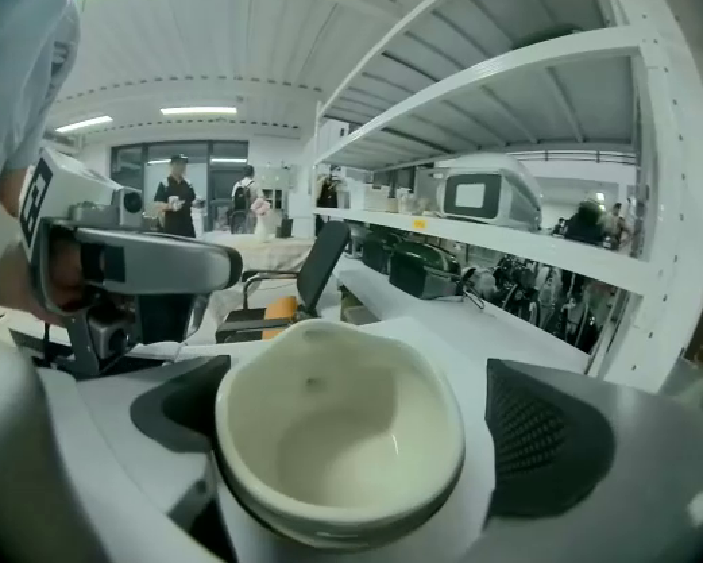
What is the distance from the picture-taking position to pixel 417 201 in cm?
93.3

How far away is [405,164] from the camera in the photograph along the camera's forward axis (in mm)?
1405

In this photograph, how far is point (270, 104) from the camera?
2.719 metres

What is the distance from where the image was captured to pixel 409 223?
63.9 centimetres

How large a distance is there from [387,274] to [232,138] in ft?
15.615

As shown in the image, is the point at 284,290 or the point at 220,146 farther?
the point at 220,146

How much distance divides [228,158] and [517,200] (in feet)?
17.160

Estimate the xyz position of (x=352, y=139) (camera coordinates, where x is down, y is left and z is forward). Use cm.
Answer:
(-75.3, -0.7, 93.6)

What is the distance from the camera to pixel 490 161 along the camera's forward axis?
19.41 inches

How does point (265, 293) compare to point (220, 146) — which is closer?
point (265, 293)

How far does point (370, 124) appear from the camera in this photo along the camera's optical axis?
2.520 feet

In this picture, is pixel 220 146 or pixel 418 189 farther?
pixel 220 146

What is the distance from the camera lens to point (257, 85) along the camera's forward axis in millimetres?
2038

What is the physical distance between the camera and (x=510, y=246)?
1.170 ft

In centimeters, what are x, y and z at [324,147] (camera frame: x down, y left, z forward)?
(-334.1, 68.7, 445.9)

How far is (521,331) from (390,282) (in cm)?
68.9

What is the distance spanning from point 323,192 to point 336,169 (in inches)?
32.14

